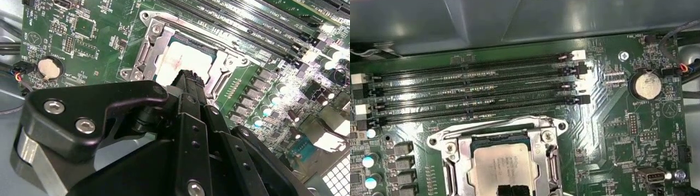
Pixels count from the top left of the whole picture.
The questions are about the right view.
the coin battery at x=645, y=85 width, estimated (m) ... 0.02
